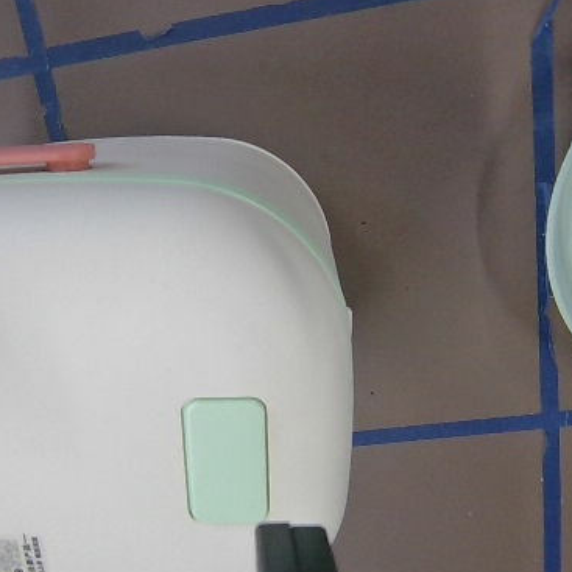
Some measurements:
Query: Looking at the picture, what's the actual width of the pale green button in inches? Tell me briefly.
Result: About 1.0 in, judging by the image.
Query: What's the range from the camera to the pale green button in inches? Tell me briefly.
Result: Around 8.7 in.
